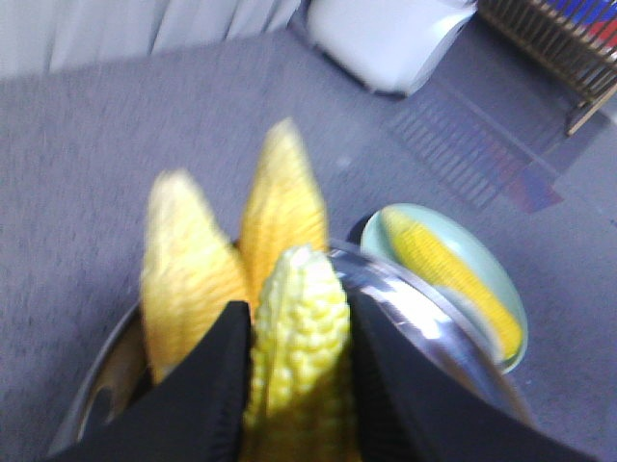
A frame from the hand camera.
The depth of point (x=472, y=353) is 29 centimetres.
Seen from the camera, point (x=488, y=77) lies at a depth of 107 centimetres.
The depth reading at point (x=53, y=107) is 45 centimetres.
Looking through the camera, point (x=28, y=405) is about 29 centimetres away.
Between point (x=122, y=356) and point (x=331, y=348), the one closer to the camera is point (x=331, y=348).
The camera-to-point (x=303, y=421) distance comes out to 10 centimetres.
